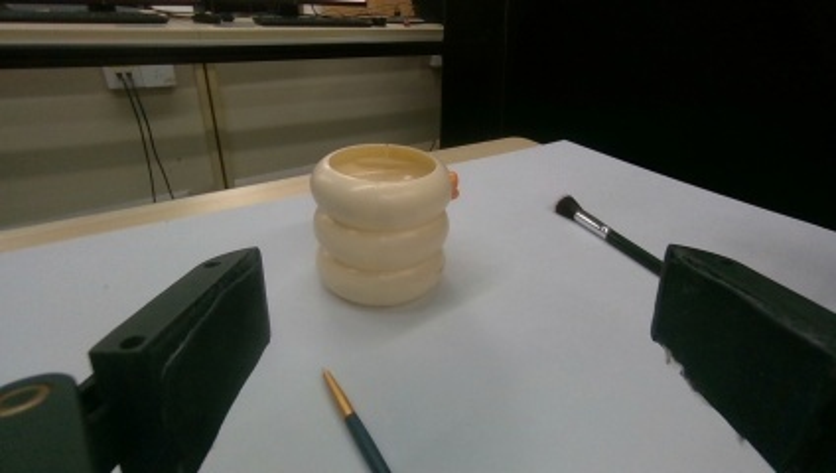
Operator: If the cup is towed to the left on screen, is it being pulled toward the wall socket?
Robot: yes
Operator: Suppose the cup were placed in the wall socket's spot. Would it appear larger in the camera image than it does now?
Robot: no
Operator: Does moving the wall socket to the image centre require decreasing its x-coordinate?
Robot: no
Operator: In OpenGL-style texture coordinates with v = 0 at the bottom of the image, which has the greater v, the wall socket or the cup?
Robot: the wall socket
